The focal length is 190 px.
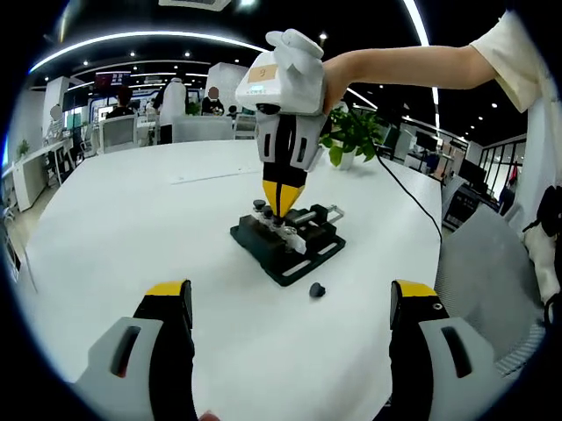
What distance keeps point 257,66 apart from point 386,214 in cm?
47.3

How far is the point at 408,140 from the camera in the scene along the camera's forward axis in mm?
3812

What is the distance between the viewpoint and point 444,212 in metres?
2.001

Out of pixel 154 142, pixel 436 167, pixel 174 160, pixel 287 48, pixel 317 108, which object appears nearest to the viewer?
pixel 287 48

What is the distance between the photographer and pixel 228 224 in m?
0.313

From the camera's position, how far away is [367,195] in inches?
22.46

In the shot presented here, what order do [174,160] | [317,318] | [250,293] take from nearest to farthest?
[317,318]
[250,293]
[174,160]

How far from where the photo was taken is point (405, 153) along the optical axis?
3874 mm

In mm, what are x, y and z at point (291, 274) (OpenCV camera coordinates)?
(4, 90, 226)

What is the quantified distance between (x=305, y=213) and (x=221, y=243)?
0.155m

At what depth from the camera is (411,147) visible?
391.2cm

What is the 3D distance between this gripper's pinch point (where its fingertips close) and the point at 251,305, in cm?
9.4

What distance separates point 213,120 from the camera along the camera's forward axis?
1.155m

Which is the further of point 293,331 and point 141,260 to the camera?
point 141,260

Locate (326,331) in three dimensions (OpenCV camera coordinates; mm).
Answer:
(41, 134, 161)

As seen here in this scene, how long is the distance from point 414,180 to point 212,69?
5.440 m

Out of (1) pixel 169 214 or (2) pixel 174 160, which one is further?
(2) pixel 174 160

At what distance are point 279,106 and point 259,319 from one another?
0.675ft

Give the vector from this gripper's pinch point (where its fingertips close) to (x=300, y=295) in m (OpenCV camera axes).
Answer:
(0.012, 0.050, 0.088)

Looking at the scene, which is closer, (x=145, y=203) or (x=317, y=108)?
(x=317, y=108)

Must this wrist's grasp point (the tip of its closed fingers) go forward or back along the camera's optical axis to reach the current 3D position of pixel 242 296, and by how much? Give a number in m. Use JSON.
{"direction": "forward", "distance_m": 0.074}

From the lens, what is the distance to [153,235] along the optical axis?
0.791 feet

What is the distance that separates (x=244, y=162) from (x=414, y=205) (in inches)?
26.04

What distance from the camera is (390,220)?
43.0 cm

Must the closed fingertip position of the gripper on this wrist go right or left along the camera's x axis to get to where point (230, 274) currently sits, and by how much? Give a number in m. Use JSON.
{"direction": "left", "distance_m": 0.076}

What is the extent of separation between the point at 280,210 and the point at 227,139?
122.9 cm

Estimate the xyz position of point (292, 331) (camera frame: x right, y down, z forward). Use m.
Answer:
(0.005, 0.130, 0.157)
